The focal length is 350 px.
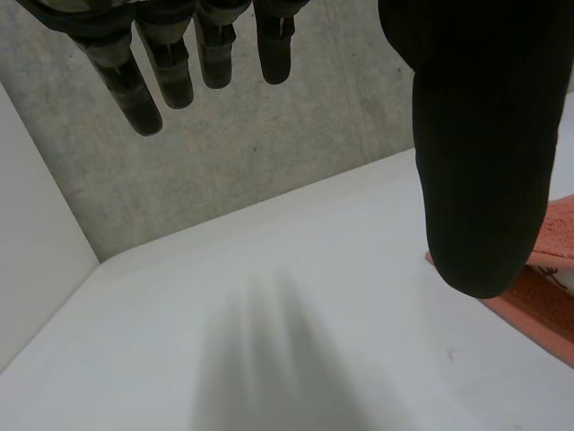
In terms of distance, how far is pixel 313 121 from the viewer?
668 mm

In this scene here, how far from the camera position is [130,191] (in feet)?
2.16

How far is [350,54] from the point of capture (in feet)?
2.11

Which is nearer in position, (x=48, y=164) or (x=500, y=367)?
(x=500, y=367)

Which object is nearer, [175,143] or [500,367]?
[500,367]

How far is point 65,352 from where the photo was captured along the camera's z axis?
37.6 cm

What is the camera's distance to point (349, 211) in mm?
502

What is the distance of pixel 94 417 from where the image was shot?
0.26 meters

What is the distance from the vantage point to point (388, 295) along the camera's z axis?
0.29 m

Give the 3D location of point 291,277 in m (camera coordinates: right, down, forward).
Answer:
(0.004, 0.062, 0.371)

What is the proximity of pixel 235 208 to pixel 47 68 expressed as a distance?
394 millimetres

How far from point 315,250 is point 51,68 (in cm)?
54.2

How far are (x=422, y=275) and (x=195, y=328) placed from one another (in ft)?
0.70

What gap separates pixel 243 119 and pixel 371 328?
494 mm

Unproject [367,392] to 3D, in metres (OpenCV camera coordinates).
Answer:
(0.046, 0.100, 0.202)

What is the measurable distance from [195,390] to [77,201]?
1.757ft

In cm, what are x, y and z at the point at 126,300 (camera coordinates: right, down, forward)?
(-21.0, 10.7, 45.6)

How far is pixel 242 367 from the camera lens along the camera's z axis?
259 millimetres

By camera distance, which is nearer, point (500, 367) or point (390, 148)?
point (500, 367)

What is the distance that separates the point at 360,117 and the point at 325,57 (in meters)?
0.13

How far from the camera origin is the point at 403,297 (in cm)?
27.8

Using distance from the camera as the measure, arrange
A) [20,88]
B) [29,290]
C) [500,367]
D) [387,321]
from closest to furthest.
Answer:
[500,367] < [387,321] < [29,290] < [20,88]

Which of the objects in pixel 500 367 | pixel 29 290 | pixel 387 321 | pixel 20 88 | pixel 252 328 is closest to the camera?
pixel 500 367
